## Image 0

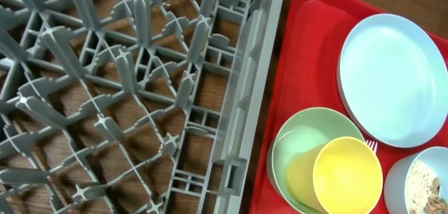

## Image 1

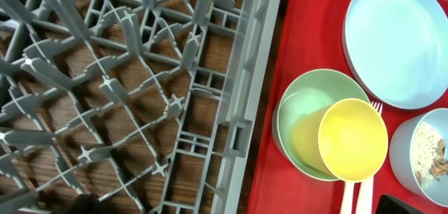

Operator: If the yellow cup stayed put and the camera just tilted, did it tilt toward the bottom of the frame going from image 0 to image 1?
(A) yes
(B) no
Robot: (A)
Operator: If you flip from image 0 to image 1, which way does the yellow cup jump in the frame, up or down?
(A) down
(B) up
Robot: (B)
